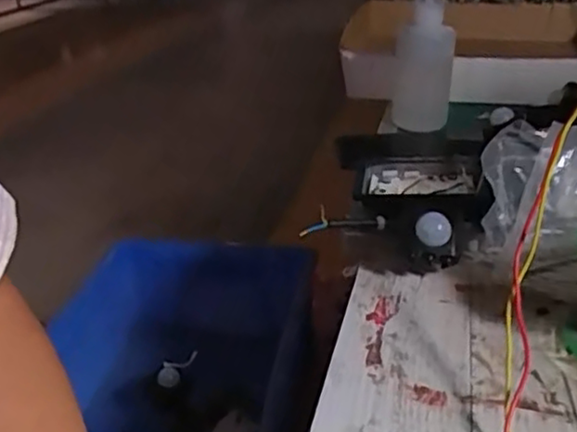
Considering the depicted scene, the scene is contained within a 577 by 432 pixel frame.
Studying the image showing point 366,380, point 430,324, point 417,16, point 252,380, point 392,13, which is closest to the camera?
point 366,380

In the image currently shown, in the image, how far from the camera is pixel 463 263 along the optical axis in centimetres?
47.9

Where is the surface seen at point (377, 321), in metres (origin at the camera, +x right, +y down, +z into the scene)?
(0.057, 0.067, 0.420)

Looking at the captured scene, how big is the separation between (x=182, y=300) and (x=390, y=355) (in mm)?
458

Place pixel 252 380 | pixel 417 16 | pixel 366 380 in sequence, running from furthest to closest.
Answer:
pixel 252 380
pixel 417 16
pixel 366 380

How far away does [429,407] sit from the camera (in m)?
0.349

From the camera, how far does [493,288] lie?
44.8cm

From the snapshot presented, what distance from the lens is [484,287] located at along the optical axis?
451 mm

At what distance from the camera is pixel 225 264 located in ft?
2.585

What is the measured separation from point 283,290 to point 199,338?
4.77 inches

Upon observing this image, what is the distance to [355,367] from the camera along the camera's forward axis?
381mm

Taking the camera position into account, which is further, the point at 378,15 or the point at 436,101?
the point at 378,15

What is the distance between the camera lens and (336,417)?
1.129ft

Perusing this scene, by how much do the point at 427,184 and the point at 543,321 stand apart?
0.170 m

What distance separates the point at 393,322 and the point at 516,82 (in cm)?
40.5

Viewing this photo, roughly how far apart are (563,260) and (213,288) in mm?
457

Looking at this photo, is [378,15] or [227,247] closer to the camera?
[227,247]

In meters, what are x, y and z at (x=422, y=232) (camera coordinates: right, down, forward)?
(0.090, 0.011, 0.438)

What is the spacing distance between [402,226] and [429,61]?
28.8 centimetres

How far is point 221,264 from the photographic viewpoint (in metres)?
0.789

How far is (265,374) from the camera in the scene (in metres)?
0.737

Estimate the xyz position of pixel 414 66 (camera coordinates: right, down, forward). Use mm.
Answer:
(143, -170, 742)

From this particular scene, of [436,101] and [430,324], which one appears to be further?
[436,101]
